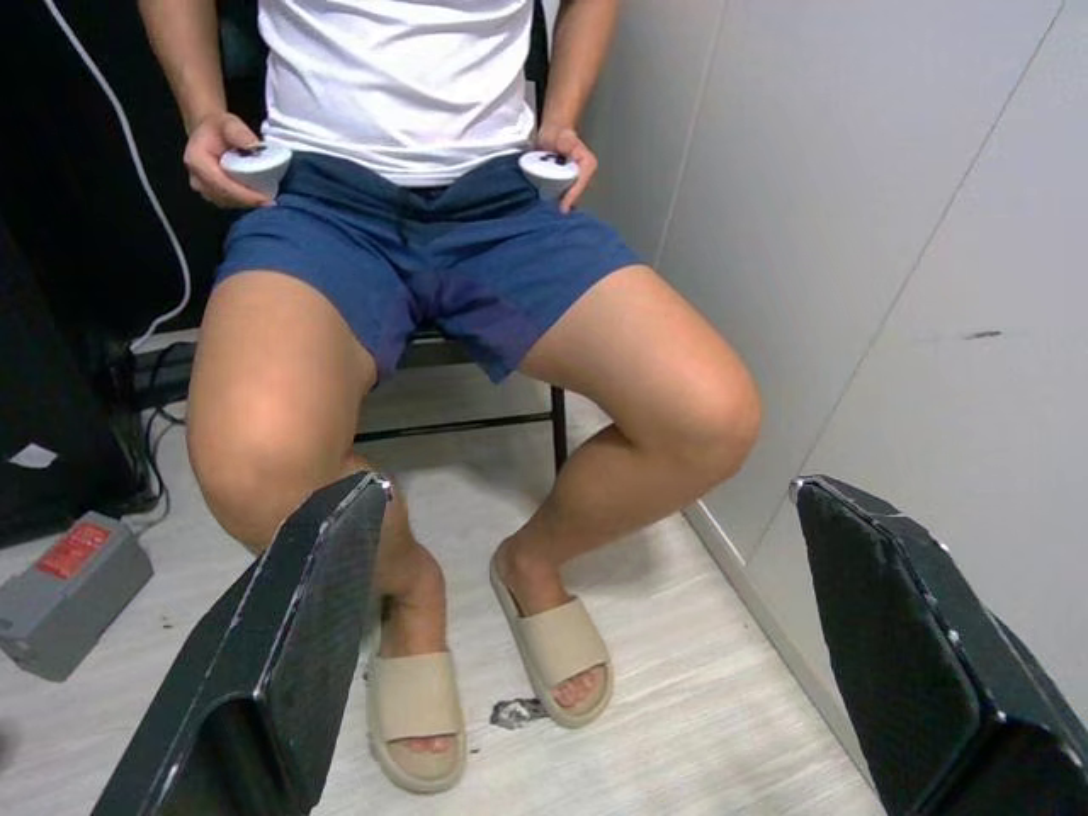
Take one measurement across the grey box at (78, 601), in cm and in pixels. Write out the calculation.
Actual span ≈ 11.6 cm
Opposite edges: (35, 562), (106, 626)
Span in the image = √((106 - 35)² + (626 - 562)²) = 96 px
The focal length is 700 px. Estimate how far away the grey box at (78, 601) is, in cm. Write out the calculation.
Distance from the camera = focal length × actual span / span in the image = 700 × 11.6 / 96 = 84.6 cm
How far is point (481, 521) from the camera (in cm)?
107.8
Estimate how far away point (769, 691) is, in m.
0.94
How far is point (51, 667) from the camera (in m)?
0.82
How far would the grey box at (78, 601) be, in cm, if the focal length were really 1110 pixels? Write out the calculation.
Distance from the camera = focal length × actual span / span in the image = 1110 × 11.6 / 96 = 134.1 cm
